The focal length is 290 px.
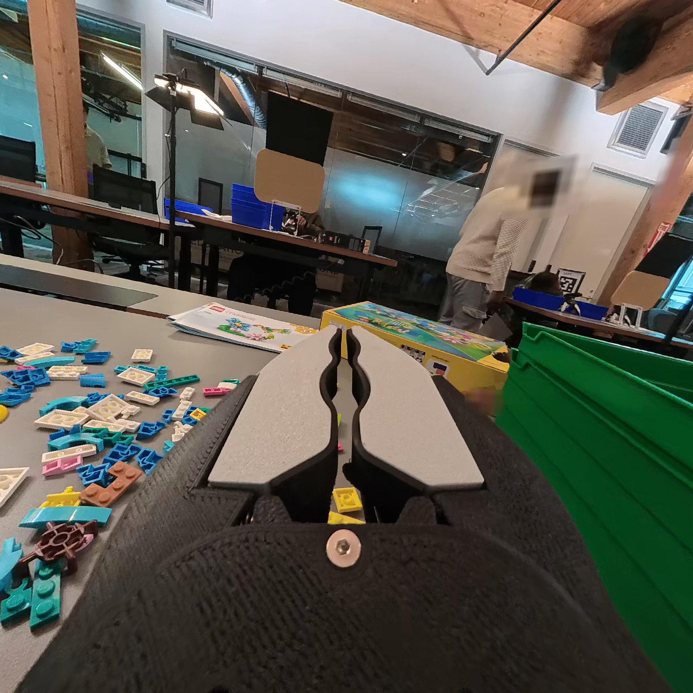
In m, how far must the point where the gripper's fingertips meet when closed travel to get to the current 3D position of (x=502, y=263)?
1.953

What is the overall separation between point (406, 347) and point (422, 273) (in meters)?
3.819

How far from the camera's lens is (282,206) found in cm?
169.9

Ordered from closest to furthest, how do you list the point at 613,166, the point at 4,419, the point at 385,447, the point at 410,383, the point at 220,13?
the point at 385,447 < the point at 410,383 < the point at 4,419 < the point at 220,13 < the point at 613,166

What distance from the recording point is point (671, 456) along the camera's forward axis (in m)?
0.132

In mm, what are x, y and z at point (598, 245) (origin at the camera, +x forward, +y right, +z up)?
(3942, 3423, 1373)

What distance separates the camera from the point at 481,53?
122.48 inches

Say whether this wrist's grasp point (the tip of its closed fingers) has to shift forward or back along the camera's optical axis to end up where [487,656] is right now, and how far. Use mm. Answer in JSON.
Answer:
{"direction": "back", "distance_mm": 104}

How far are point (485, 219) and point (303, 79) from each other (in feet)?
9.255

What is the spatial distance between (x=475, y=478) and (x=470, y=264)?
209.2 cm

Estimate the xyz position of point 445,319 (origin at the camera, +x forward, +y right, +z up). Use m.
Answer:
(2.271, 0.777, 0.210)

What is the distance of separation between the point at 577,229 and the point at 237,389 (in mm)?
5114

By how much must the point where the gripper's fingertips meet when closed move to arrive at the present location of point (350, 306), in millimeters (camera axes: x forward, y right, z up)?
(354, 7, 58)

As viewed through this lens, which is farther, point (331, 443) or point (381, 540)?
point (331, 443)

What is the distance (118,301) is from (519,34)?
457.6cm

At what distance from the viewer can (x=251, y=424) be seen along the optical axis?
76 mm

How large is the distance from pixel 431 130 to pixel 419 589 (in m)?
4.333

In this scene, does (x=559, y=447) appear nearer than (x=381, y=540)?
No

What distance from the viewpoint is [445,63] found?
312.8cm

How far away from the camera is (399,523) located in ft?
0.172

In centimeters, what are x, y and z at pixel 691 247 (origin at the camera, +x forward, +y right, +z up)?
(183.5, 217.9, 62.3)

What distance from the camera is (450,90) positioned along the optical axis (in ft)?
10.562

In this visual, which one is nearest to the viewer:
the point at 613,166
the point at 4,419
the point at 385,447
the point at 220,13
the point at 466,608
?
the point at 466,608

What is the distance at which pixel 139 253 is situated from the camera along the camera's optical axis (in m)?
2.326

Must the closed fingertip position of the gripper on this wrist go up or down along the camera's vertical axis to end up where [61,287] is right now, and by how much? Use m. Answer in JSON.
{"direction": "up", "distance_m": 0.081}

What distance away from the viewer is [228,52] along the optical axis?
9.881 ft
